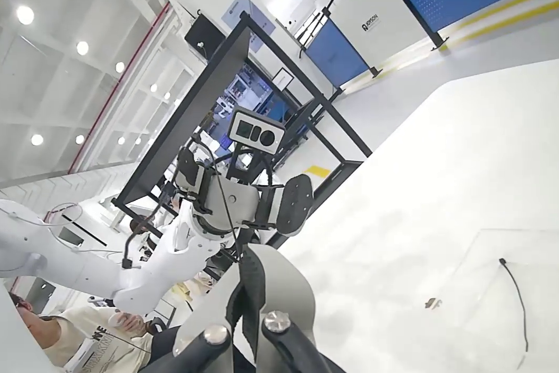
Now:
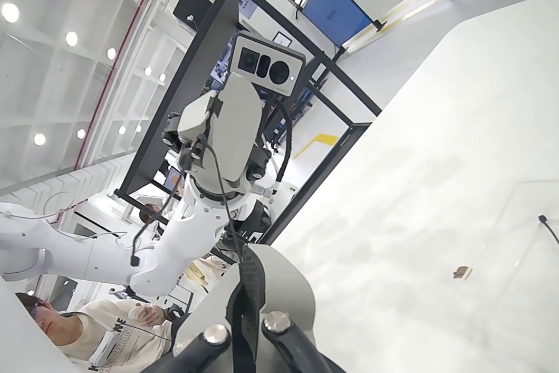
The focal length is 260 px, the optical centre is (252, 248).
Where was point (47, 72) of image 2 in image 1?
[54, 76]
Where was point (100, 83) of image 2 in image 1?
[105, 94]
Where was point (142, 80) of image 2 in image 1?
[147, 96]
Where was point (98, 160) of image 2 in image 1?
[93, 166]
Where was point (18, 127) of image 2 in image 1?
[16, 126]
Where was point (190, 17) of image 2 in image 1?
[200, 43]
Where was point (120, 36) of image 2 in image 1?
[130, 52]
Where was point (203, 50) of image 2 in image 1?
[212, 80]
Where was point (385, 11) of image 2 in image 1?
[382, 60]
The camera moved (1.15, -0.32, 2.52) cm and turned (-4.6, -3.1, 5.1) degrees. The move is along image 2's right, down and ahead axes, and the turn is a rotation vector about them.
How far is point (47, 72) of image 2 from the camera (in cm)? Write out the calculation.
Match in image 1: (54, 76)
Lens distortion: too large to triangulate
Estimated depth ~ 301.4 cm
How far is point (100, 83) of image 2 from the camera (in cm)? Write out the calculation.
Match in image 1: (105, 94)
Lens distortion: too large to triangulate
Estimated depth ~ 396.8 cm
